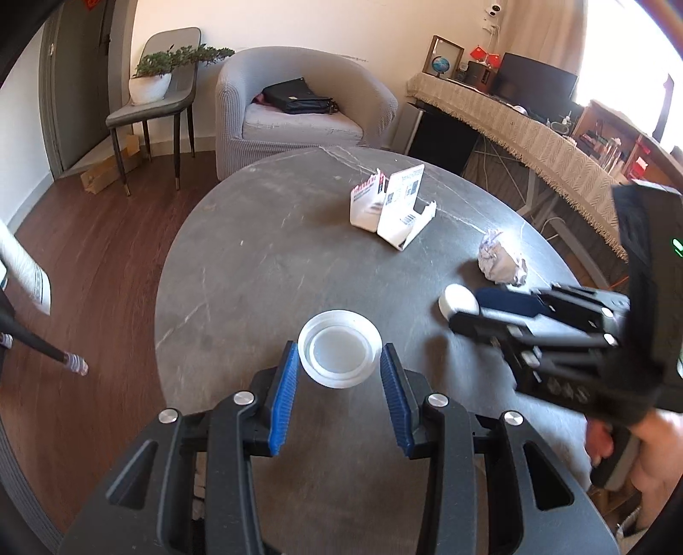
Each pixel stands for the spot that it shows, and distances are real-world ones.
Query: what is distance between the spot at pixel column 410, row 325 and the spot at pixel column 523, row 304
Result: 8.7 centimetres
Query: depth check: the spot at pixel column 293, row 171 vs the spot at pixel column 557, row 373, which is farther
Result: the spot at pixel column 293, row 171
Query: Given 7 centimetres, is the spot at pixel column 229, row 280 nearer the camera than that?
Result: no
